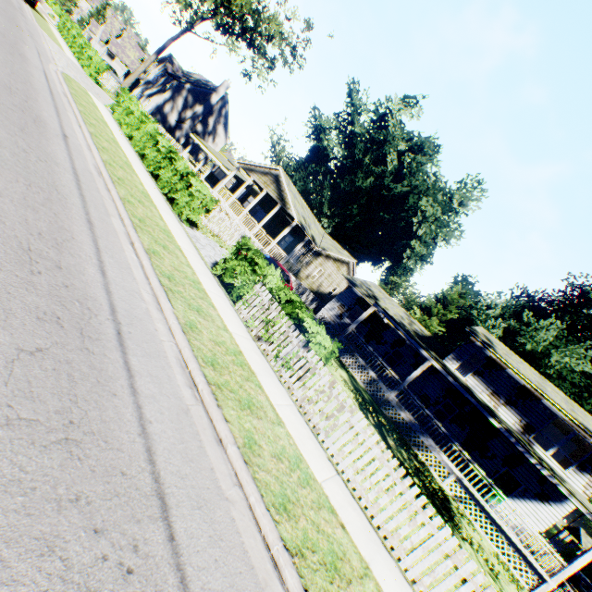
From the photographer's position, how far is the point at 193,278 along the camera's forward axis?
8.48 meters

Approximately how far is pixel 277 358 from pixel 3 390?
6106 mm

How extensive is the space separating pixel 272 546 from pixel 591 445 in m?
23.1

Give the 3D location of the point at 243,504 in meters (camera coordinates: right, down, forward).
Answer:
(-0.69, 2.74, 3.89)

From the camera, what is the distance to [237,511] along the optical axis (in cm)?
373

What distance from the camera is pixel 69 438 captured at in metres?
2.78

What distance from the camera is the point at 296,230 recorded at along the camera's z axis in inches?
1149

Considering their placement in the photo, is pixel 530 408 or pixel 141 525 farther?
pixel 530 408

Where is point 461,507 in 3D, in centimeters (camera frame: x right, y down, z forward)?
(852, 1090, 1527)

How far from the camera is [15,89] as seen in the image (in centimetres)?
871

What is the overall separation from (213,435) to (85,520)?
81.8 inches

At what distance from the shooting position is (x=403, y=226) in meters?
51.2

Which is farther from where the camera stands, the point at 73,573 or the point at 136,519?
the point at 136,519

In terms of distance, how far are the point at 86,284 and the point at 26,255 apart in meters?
0.81

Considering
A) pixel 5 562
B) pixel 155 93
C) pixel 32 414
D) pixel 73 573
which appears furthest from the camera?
pixel 155 93

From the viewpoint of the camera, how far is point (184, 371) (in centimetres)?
504

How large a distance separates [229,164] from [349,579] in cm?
3732

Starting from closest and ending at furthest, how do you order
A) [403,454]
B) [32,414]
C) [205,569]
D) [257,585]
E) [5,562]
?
1. [5,562]
2. [32,414]
3. [205,569]
4. [257,585]
5. [403,454]

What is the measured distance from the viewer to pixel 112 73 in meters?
47.7

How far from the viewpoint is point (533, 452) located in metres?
15.7

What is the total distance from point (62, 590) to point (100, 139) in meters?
14.5

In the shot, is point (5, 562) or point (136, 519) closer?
point (5, 562)

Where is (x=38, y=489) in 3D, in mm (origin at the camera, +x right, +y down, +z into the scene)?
(-2019, 1519, 2320)
